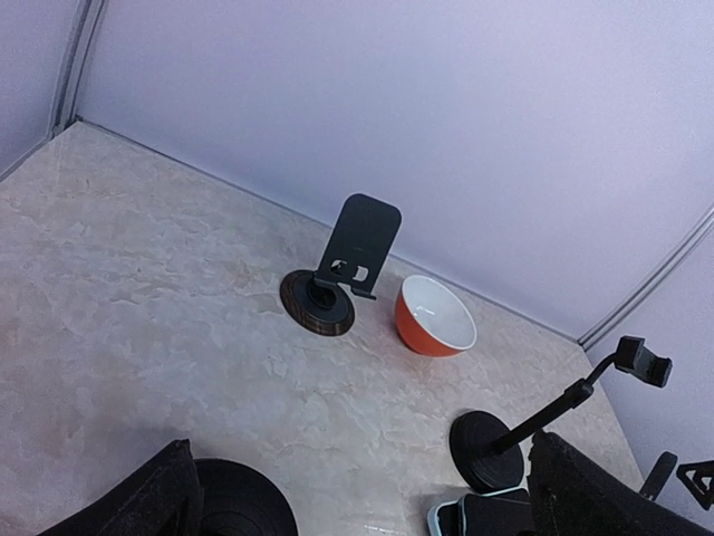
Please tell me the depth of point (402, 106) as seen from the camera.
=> The depth is 51.0cm.
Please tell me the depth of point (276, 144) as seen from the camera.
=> The depth is 53.2cm.
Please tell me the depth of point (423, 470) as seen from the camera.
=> The depth is 34.5cm.
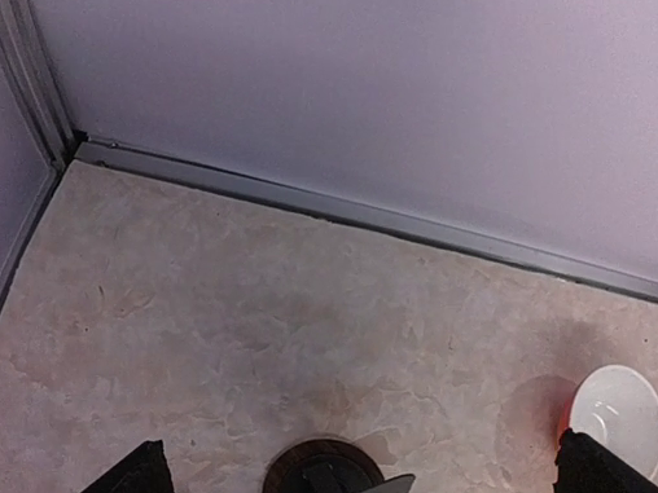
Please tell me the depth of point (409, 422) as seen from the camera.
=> The depth is 34.4cm.
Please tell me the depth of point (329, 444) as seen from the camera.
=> The depth is 32.6cm.
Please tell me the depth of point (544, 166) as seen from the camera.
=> The depth is 35.2cm.
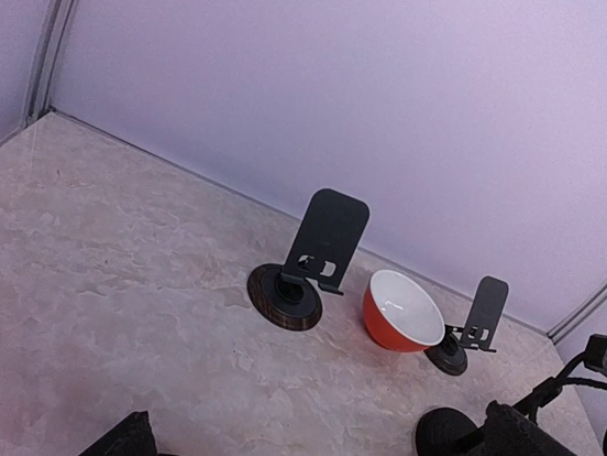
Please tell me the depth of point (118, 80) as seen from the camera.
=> The depth is 48.4cm.
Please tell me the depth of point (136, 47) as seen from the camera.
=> The depth is 45.8cm.
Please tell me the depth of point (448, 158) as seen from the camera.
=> The depth is 56.1cm.
